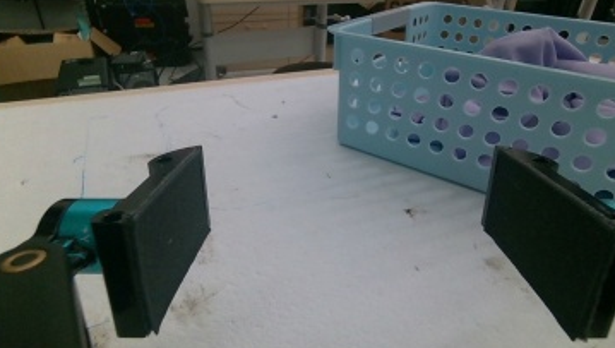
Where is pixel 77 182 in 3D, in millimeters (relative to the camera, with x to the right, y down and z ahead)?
(-143, 5, 234)

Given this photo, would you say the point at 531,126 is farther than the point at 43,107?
No

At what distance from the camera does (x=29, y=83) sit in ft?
6.469

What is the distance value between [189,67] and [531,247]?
2.826 meters

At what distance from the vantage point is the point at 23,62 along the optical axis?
1.918 meters

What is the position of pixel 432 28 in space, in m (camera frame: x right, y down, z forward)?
(0.125, -0.145, 0.363)

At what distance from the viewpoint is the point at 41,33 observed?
2.095 metres

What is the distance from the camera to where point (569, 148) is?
0.192 metres

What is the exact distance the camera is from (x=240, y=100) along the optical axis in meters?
0.354

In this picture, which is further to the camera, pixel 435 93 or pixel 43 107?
pixel 43 107

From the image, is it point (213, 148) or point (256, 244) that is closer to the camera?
point (256, 244)

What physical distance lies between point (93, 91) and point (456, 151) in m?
1.371

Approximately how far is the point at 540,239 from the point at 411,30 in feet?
1.037

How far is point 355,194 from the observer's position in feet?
0.754

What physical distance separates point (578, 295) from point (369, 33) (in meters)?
0.253

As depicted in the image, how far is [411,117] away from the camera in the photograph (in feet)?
0.776

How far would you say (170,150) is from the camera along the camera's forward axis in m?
0.270

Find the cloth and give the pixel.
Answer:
[542,43]
